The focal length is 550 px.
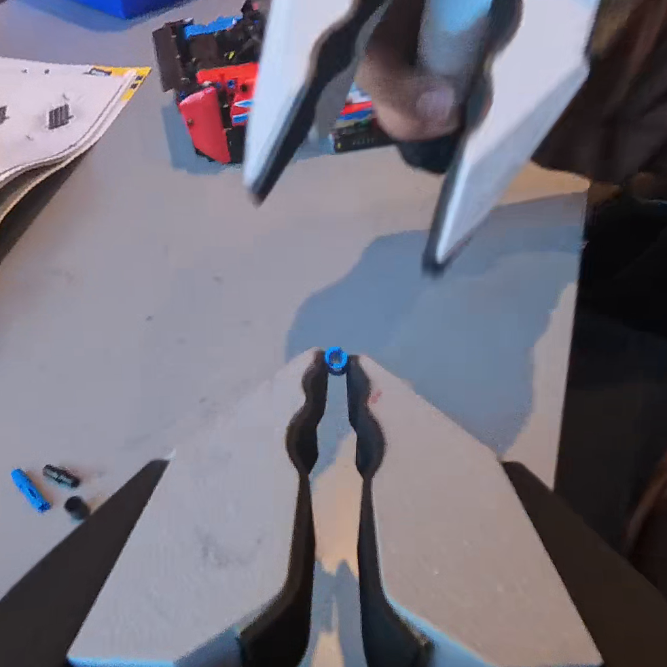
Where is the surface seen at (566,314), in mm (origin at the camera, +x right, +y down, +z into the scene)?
(120, -7, 284)

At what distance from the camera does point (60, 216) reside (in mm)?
359

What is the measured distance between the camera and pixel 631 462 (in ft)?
1.036

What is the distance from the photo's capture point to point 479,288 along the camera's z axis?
0.987 feet

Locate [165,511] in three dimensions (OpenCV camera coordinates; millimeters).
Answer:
(-26, 28, 82)

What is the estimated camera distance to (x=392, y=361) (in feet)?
0.880

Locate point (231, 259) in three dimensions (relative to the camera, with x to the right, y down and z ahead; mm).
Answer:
(-59, -39, 324)

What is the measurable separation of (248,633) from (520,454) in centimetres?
19.0

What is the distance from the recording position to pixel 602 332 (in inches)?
15.76

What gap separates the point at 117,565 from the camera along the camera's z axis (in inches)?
2.85

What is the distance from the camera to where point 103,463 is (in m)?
0.234

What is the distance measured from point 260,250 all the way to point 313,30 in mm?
186

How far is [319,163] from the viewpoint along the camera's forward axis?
0.391 metres

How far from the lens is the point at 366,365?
0.407 feet
